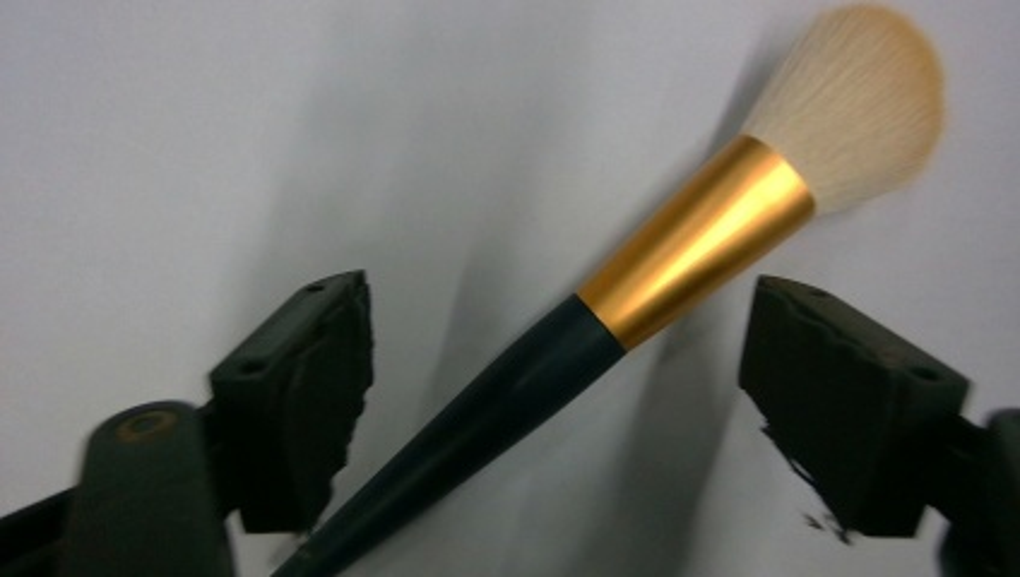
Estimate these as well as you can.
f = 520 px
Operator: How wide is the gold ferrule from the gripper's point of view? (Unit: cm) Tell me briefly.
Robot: Somewhere near 1.8 cm.
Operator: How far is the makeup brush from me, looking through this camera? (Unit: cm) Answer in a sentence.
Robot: I'd estimate 9.3 cm.
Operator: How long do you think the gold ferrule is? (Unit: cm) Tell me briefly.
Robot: Roughly 4.5 cm at its longest.
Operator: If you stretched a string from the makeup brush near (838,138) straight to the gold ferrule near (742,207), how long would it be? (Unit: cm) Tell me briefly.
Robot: Straight line: 2.0 cm.
